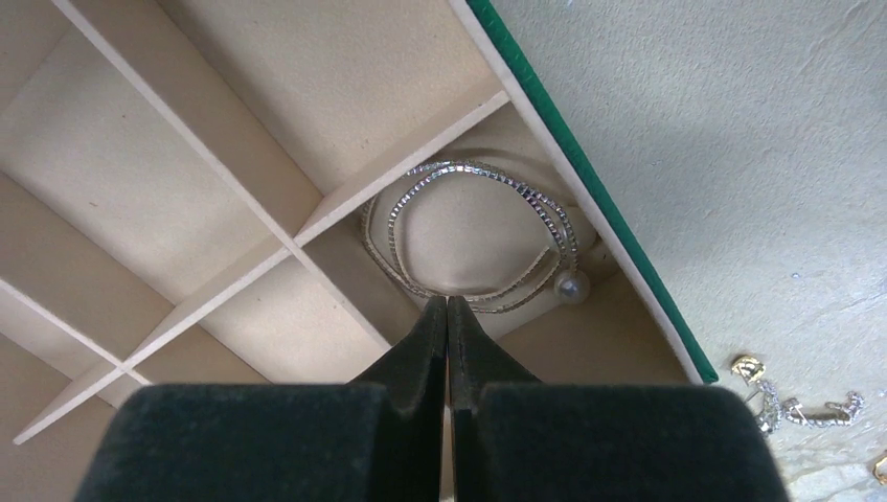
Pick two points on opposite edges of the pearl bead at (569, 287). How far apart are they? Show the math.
Physical size ≈ 1.2 cm
Endpoints: (554, 287), (589, 287)
Size in the image = 589 − 554 = 35 px
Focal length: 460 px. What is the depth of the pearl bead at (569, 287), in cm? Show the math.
Depth = focal length × physical size ÷ size in the image = 460 × 1.2 ÷ 35 = 15.8 cm
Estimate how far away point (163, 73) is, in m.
0.11
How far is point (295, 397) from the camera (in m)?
0.03
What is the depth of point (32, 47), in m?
0.13
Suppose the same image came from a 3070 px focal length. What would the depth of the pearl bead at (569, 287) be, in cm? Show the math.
Depth = focal length × physical size ÷ size in the image = 3070 × 1.2 ÷ 35 = 105.3 cm
